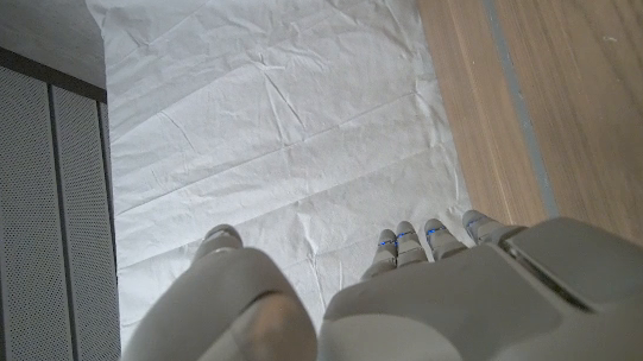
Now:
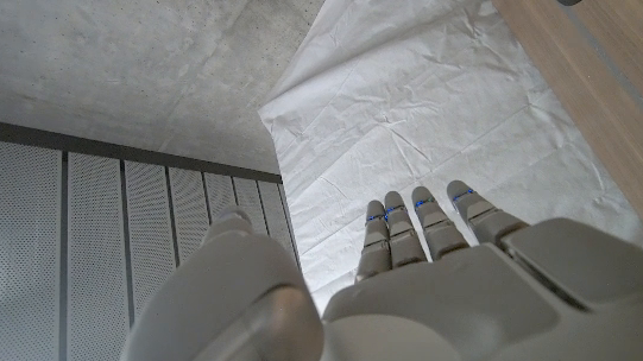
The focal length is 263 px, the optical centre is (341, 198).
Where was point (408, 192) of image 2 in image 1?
[271, 160]
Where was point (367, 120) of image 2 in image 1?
[238, 53]
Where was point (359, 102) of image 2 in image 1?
[233, 26]
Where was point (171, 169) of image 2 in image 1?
out of view
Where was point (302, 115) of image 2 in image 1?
[153, 18]
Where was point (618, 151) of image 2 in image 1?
[479, 162]
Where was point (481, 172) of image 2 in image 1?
[354, 155]
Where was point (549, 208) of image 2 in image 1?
[409, 209]
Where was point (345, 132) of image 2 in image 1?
[207, 60]
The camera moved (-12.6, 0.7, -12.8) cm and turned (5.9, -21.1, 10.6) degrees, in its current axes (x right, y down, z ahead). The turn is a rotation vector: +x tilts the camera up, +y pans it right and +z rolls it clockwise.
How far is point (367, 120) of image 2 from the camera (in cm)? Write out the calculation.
Match in image 1: (238, 53)
Lens distortion: small, but non-square pixels can throw off triangulation
Estimated depth ≈ 81.9 cm
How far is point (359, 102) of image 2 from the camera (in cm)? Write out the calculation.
Match in image 1: (233, 26)
Lens distortion: small, but non-square pixels can throw off triangulation
Estimated depth ≈ 85.2 cm
